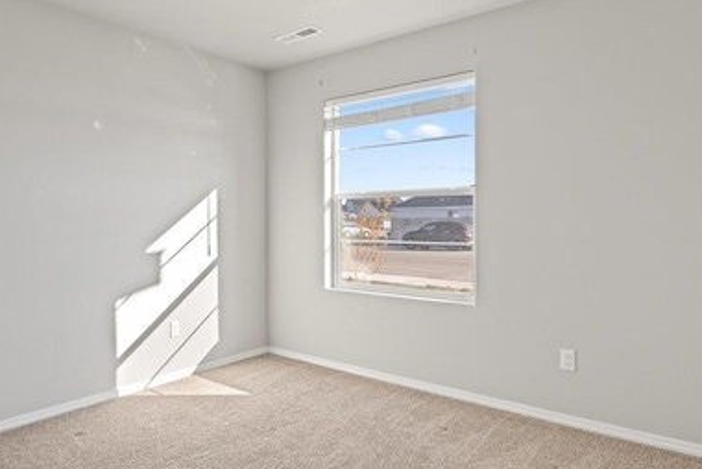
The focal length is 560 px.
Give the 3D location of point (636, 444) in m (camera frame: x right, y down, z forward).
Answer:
(1.50, 1.11, 3.26)

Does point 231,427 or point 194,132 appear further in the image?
point 194,132

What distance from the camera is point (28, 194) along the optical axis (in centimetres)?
318

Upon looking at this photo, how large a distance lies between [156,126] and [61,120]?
739 mm

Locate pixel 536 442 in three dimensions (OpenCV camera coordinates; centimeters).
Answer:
(98, 112, 324)

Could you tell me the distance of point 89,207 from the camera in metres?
3.53

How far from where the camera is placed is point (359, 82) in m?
4.36

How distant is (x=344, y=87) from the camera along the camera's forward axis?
4.44 m

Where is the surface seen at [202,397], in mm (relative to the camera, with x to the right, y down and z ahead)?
(-1023, 1111, 3787)

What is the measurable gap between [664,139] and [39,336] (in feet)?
12.1

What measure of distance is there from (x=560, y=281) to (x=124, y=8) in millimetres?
3153

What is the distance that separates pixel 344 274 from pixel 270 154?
49.2 inches

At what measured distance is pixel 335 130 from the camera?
4568 millimetres

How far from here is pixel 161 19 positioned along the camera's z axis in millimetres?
3593

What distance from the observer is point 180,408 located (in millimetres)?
3570

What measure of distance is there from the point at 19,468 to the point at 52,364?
796mm

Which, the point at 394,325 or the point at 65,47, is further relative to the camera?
the point at 394,325

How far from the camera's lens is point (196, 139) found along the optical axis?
14.1ft

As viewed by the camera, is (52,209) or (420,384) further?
(420,384)

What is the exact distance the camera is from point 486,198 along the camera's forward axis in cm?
380

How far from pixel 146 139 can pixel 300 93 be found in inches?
55.5
